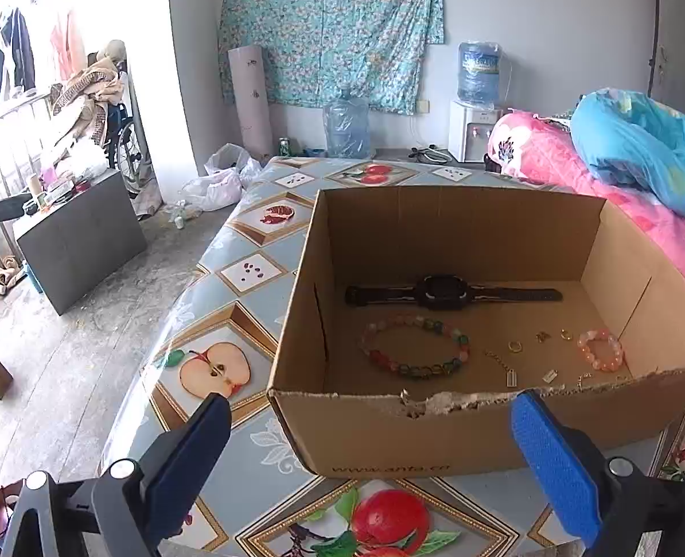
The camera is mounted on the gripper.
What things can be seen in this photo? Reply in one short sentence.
There is a cardboard box holding a watch, beaded bracelets and small trinkets on a table with a fruit-patterned cover, with water jugs, bedding, plastic bags and a grey cabinet behind.
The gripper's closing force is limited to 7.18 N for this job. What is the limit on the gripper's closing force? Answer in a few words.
7.18 N
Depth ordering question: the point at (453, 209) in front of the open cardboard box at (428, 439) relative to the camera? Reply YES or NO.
NO
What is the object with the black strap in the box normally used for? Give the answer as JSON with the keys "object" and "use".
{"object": "watch", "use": "telling the time while worn on the wrist"}
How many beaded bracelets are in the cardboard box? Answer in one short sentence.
There are two beaded bracelets in the box.
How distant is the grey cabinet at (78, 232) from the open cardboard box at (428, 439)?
60.9in
